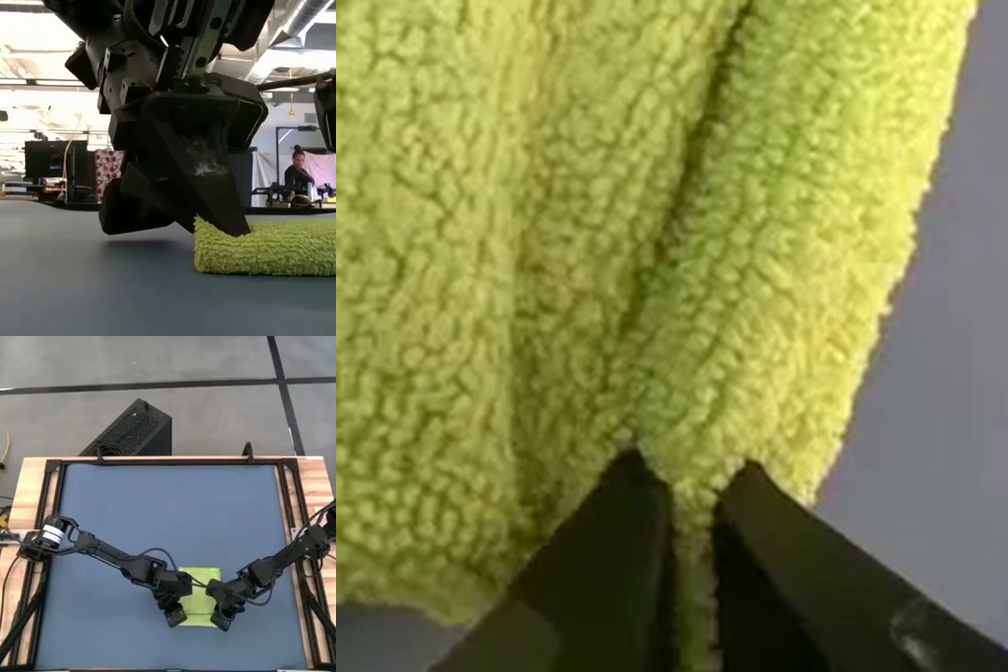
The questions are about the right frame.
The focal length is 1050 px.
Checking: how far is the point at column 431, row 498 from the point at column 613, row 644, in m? Roughly 0.040 metres in a straight line.
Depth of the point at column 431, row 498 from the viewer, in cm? Estimated at 10.2 centimetres.
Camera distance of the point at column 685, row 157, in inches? I'd estimate 4.6 inches.
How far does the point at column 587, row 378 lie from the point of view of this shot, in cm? Roughly 11.1 centimetres.
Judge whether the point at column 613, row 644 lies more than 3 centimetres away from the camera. yes
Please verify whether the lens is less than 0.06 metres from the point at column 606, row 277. no
